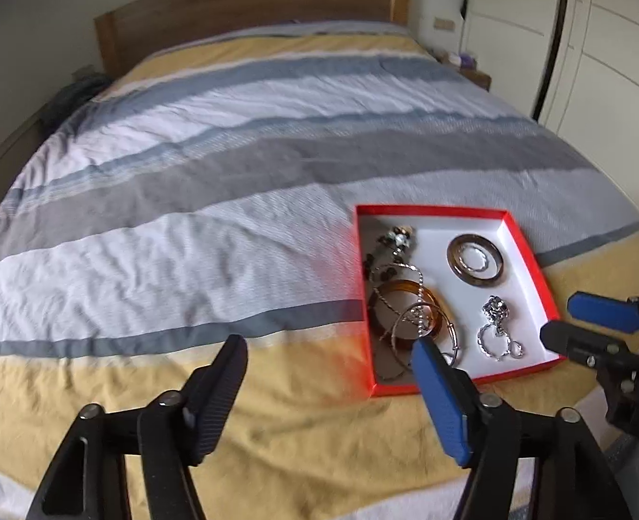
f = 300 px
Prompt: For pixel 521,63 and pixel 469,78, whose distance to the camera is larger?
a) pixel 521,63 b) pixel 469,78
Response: b

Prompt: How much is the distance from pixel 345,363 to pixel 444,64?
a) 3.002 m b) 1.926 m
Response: b

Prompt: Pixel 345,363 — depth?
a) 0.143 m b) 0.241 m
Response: b

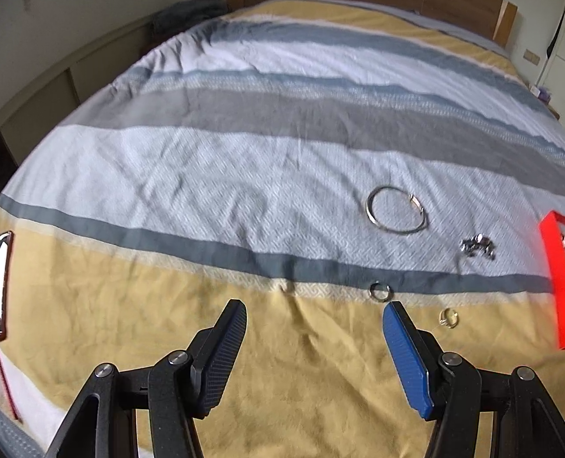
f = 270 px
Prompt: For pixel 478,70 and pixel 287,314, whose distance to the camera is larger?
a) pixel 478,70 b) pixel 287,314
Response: a

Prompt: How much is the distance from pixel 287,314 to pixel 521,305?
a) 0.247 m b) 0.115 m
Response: a

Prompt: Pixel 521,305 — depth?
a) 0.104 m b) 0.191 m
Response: b

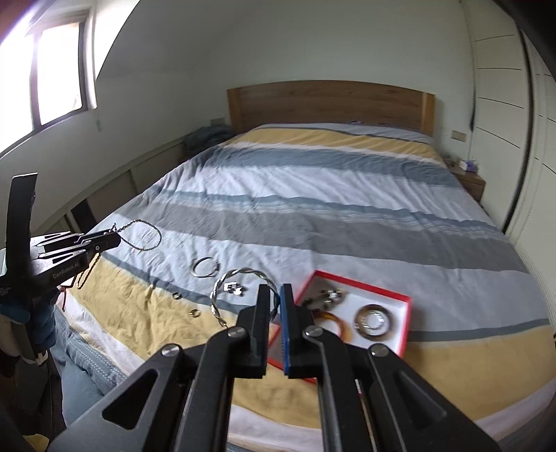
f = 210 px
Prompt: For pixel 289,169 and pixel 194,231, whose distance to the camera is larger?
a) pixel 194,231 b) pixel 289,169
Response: b

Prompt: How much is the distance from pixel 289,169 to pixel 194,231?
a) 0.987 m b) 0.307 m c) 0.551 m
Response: c

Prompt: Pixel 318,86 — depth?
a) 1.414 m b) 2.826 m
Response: a

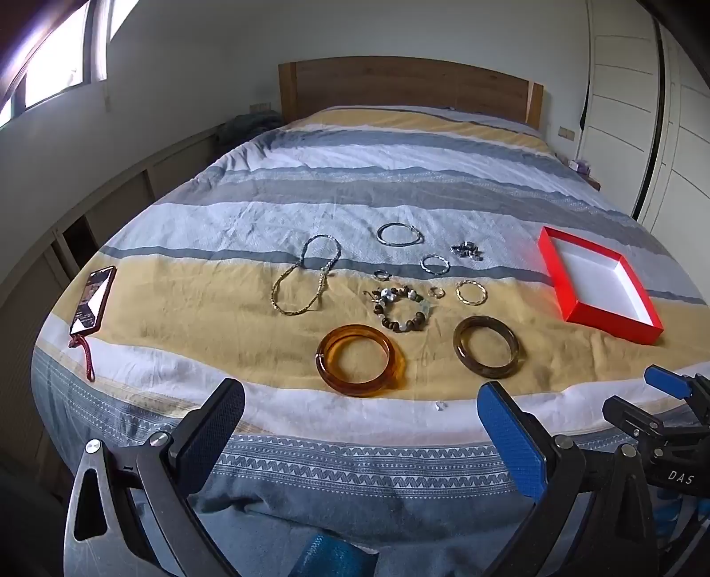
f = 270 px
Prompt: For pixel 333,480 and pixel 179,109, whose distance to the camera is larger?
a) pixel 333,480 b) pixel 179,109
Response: b

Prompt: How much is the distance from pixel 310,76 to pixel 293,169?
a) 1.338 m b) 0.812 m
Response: a

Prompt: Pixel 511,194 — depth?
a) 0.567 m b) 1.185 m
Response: a

